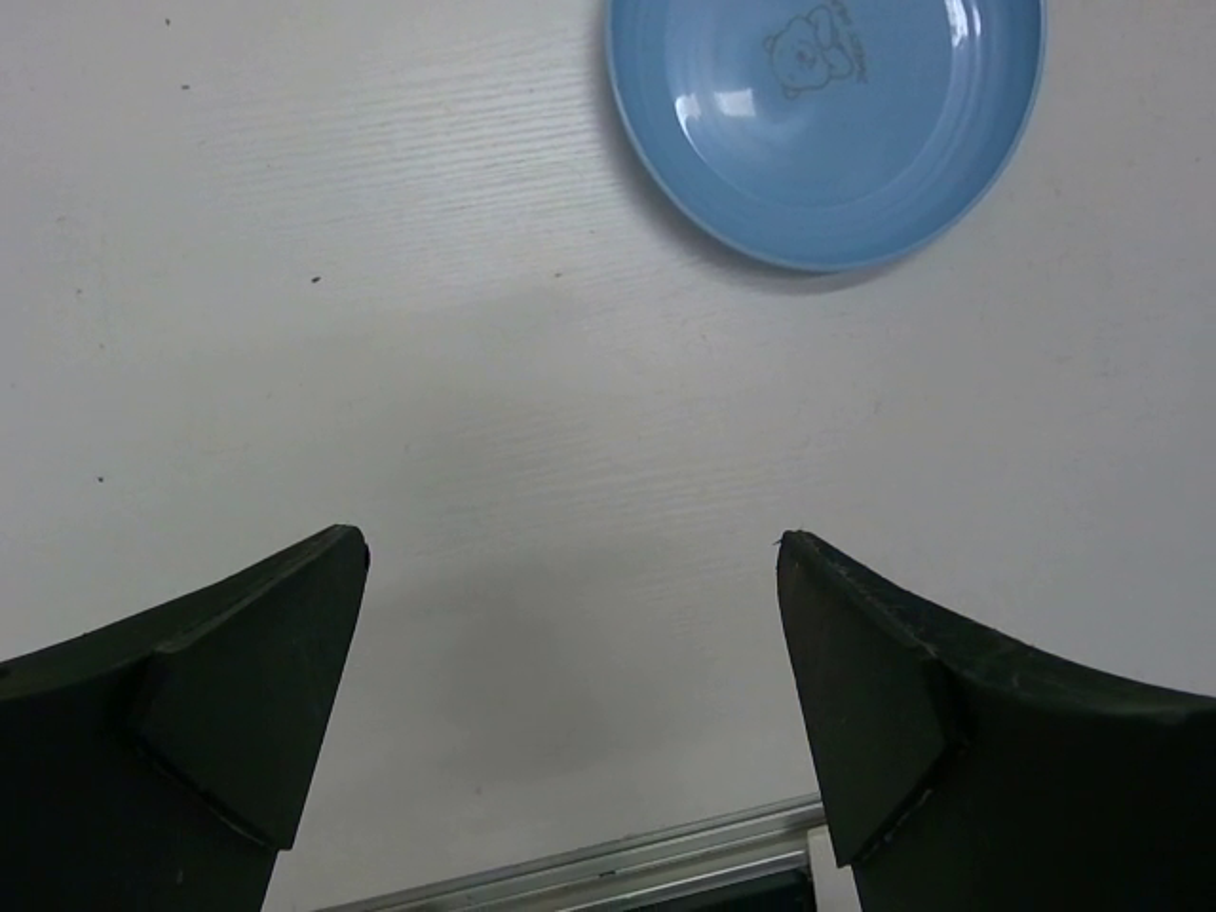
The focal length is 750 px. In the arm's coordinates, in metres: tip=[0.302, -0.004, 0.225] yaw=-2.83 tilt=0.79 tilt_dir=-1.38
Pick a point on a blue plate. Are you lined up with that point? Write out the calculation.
Blue plate: pixel (825, 133)
Going straight down, the gripper lands at: (532, 451)
Offset right in the image ≈ 0.136 m
Offset up in the image ≈ 0.148 m
Image right, in the arm's axes = (cos(yaw), sin(yaw)) = (cos(-2.83), sin(-2.83)) = (-0.952, -0.307)
Image up, in the arm's axes = (-sin(yaw), cos(yaw)) = (0.307, -0.952)
Move = offset right × image right + offset up × image up = 0.136 × (-0.952, -0.307) + 0.148 × (0.307, -0.952) = (-0.084, -0.183) m
Target = tip + move = (0.302, -0.004) + (-0.084, -0.183) = (0.218, -0.187) m
Distance to move = √((-0.084)² + (-0.183)²) = 0.201 m
Lined up (within 0.02 m)? 0.201 ≥ 0.02, so no
